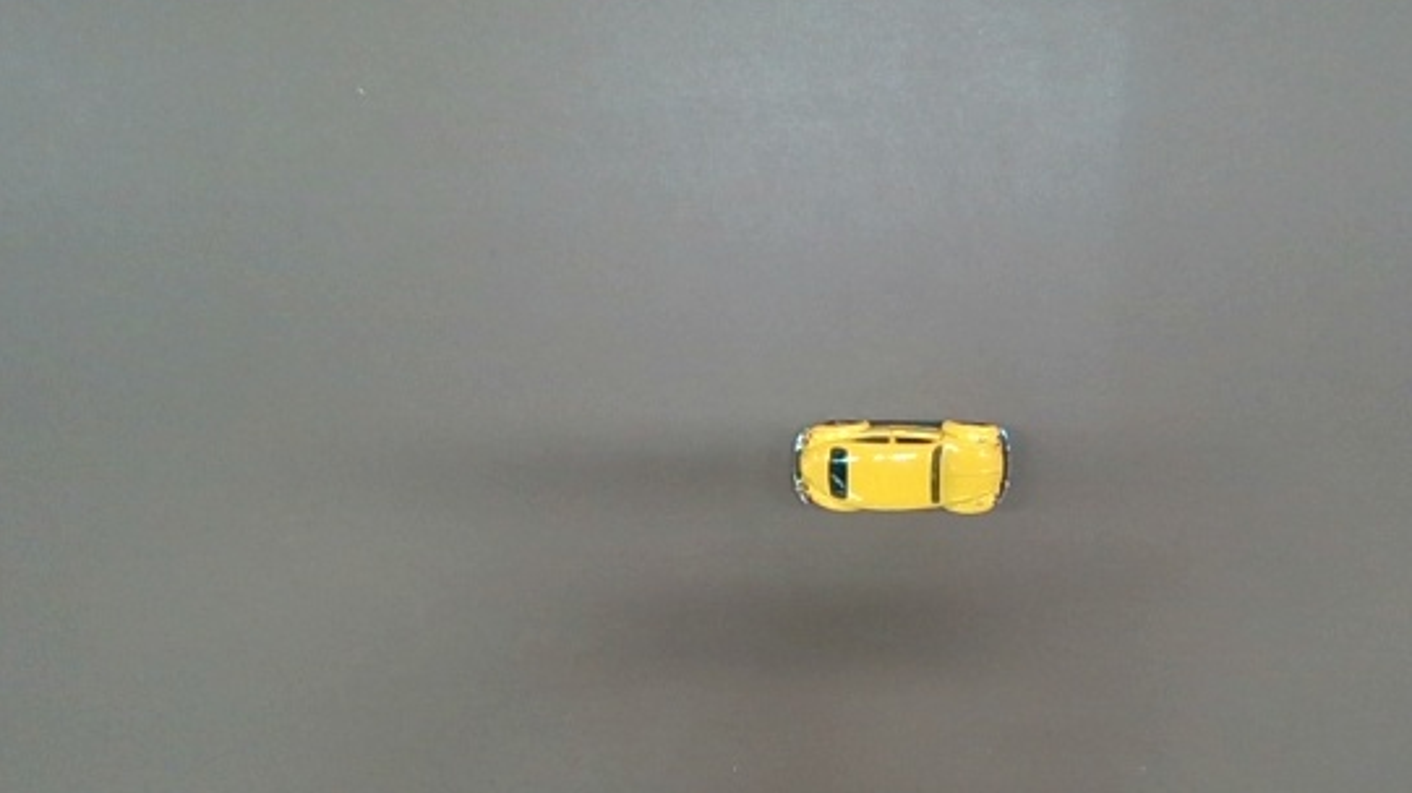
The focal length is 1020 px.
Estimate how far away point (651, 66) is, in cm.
49.2
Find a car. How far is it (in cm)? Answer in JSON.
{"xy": [901, 470], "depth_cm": 50.7}
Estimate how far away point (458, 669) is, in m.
0.56
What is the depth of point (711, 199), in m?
0.51
